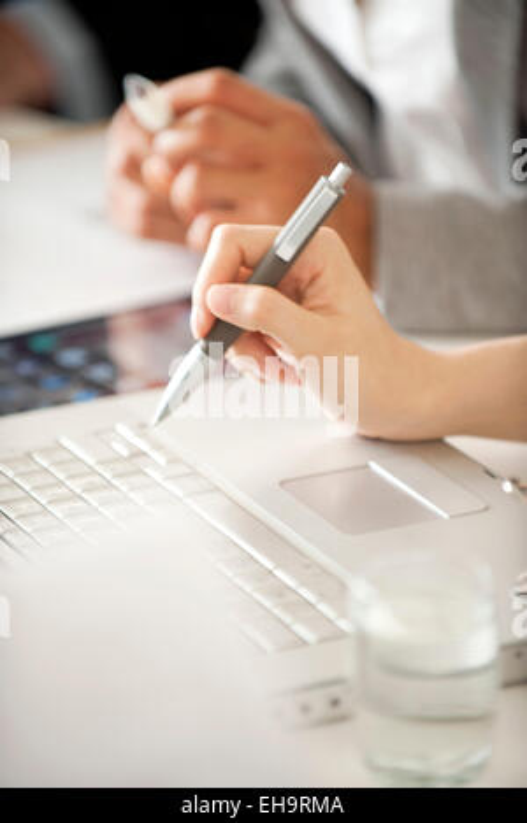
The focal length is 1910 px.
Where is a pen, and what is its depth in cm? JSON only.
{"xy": [260, 276], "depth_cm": 86.7}
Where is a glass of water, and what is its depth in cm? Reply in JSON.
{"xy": [425, 667], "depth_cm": 67.3}
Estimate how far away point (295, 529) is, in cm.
81.8
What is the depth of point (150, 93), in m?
1.265
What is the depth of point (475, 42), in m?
1.240
